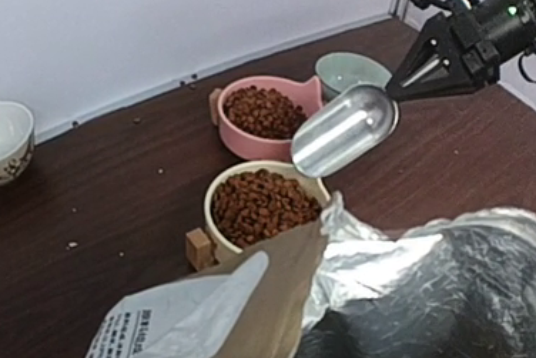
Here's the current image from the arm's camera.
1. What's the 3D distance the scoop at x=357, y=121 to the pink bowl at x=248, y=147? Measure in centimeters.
14.3 centimeters
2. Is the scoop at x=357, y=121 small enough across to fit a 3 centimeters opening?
No
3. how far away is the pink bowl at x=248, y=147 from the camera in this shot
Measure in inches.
21.0 inches
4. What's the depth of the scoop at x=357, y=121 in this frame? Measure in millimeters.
428 millimeters
